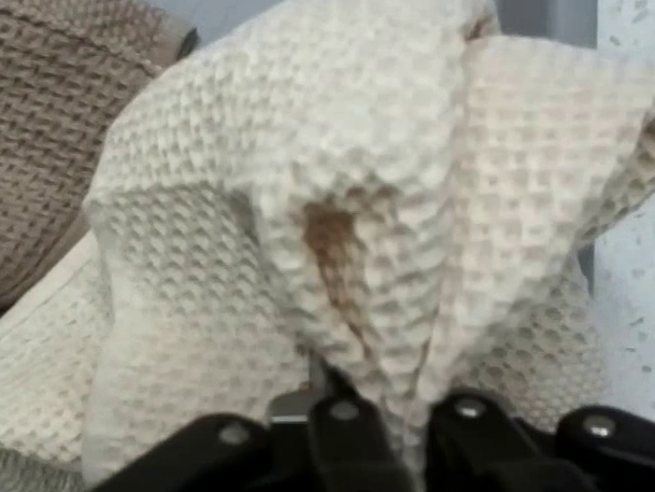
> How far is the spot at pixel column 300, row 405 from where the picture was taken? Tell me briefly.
The camera sees the spot at pixel column 300, row 405 at a depth of 13.6cm.
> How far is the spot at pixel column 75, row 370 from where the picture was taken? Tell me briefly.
The camera sees the spot at pixel column 75, row 370 at a depth of 17.5cm.
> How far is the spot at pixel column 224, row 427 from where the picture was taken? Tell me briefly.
The camera sees the spot at pixel column 224, row 427 at a depth of 12.0cm.
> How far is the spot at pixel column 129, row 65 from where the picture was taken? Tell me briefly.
The camera sees the spot at pixel column 129, row 65 at a depth of 21.8cm.
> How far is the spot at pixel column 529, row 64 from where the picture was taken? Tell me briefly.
The camera sees the spot at pixel column 529, row 64 at a depth of 14.6cm.
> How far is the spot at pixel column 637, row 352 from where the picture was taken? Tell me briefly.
The camera sees the spot at pixel column 637, row 352 at a depth of 24.2cm.
